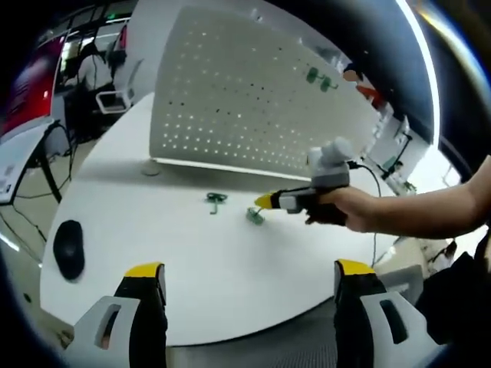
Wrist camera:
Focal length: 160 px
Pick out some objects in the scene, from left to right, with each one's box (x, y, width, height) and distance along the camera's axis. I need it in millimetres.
white office chair: [96, 59, 47, 55], 1078 mm
white pegboard: [150, 7, 228, 169], 293 mm
green plastic hook: [206, 192, 22, 23], 338 mm
green plastic hook: [246, 208, 19, 17], 343 mm
green plastic hook: [306, 67, 13, 17], 296 mm
green plastic hook: [321, 76, 17, 17], 323 mm

